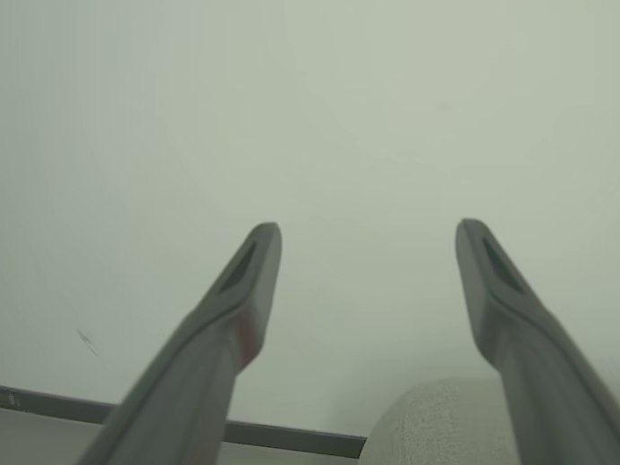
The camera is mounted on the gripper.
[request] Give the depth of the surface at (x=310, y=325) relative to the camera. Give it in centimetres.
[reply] 72 centimetres
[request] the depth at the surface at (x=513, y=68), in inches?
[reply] 21 inches
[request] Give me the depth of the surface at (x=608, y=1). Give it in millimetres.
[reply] 496 millimetres
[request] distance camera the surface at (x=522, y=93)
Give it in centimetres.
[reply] 55 centimetres
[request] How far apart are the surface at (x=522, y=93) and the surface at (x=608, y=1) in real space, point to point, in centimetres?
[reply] 13 centimetres
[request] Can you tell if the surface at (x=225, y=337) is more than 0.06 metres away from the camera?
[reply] yes
